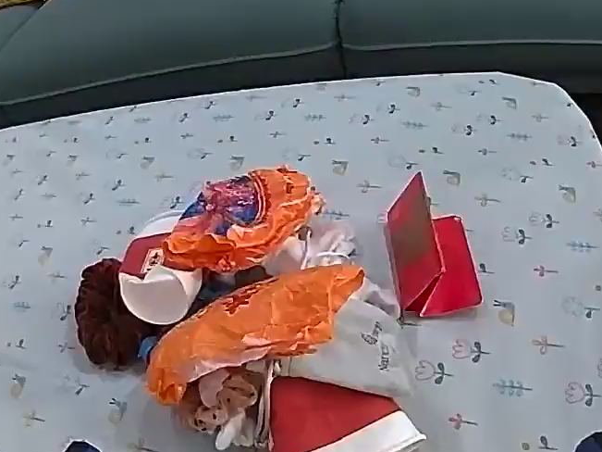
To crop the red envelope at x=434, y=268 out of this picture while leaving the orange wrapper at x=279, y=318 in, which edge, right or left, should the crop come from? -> Right.
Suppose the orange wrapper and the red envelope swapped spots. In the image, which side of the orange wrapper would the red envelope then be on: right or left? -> Left.
